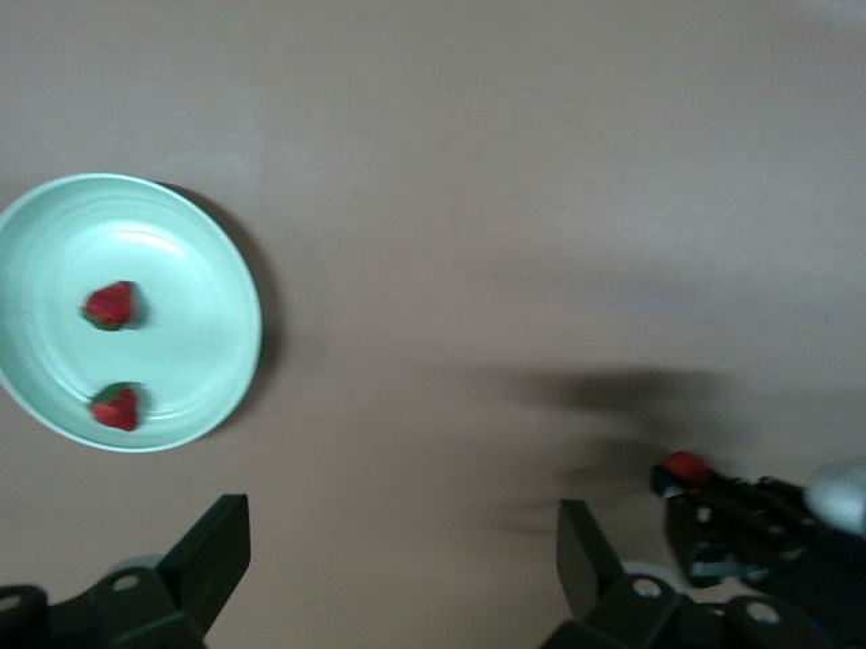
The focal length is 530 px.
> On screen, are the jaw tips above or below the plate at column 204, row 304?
below
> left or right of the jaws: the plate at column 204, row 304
left
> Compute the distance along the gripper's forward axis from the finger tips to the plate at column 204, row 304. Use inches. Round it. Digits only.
9
